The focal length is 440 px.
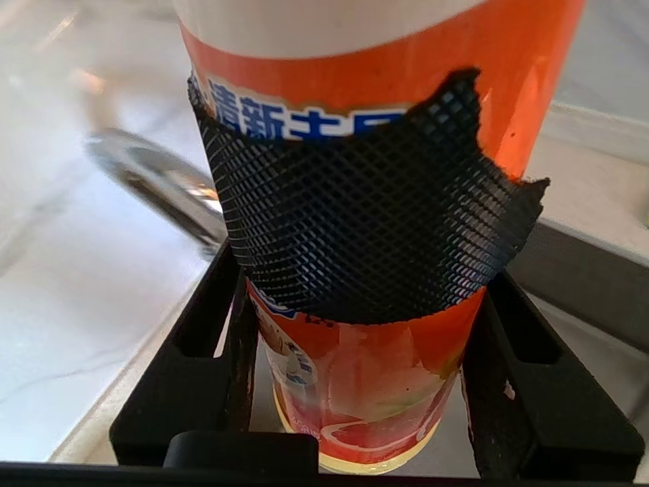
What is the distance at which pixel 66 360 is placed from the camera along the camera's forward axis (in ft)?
1.706

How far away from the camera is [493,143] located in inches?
2.50

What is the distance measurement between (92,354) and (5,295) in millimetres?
139

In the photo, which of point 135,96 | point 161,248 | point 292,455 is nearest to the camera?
point 292,455

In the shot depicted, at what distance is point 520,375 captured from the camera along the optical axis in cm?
8.3

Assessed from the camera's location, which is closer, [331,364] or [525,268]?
[331,364]

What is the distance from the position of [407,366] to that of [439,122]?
53 mm

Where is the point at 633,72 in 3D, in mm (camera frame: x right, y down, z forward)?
(291, -161, 421)

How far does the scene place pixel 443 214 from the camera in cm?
6.8

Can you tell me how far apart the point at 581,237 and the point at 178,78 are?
1.545 feet

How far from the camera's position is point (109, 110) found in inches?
17.00

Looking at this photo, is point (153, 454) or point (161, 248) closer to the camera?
point (153, 454)

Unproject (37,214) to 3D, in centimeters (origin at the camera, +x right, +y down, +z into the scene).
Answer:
(-28.5, -2.9, 42.5)

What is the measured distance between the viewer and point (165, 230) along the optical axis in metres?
0.537

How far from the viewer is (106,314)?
53.1 cm

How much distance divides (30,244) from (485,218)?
0.484m

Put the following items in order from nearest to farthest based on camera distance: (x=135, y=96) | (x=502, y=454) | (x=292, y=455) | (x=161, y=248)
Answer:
(x=292, y=455)
(x=502, y=454)
(x=135, y=96)
(x=161, y=248)

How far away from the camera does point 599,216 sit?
483mm

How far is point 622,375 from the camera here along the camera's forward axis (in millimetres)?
589

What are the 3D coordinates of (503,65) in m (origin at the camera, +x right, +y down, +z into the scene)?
(0.023, -0.023, 0.057)

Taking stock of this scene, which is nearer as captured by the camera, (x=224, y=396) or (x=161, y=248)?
(x=224, y=396)

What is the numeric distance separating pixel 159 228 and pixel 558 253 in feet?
1.601

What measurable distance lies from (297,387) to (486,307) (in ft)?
0.157
